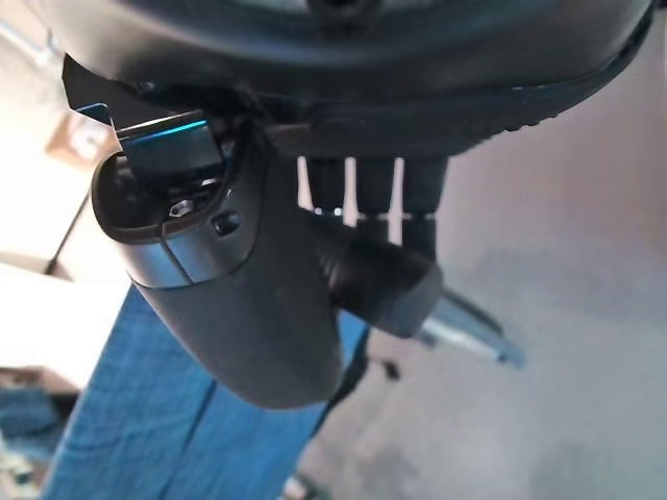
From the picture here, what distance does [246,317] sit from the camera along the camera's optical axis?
6.6cm

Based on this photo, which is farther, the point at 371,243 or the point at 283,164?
the point at 371,243

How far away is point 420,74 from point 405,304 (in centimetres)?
7.5

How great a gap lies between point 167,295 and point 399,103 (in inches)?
2.24

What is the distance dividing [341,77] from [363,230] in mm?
92

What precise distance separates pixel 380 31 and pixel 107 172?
5.5 centimetres

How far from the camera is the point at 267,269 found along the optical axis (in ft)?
0.214

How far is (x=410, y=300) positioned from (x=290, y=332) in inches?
2.02

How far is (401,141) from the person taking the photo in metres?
0.070

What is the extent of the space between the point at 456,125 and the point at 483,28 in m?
0.022

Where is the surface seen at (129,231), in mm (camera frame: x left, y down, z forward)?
(35, -5, 55)

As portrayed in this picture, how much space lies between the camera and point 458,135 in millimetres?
72

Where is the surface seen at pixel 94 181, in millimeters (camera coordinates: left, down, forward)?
(46, -15, 60)

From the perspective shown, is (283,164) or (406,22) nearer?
(406,22)

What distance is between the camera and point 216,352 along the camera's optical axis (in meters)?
0.071

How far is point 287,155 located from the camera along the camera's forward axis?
7.3 centimetres

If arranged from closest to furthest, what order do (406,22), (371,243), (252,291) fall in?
(406,22) → (252,291) → (371,243)

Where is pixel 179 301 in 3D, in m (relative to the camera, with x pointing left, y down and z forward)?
(0.030, 0.008, 0.062)

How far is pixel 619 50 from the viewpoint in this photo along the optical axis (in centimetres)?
5.5

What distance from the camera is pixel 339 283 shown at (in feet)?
0.381

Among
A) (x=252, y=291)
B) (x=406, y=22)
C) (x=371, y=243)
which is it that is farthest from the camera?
(x=371, y=243)

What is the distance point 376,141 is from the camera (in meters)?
0.069

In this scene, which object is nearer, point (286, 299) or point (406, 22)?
point (406, 22)
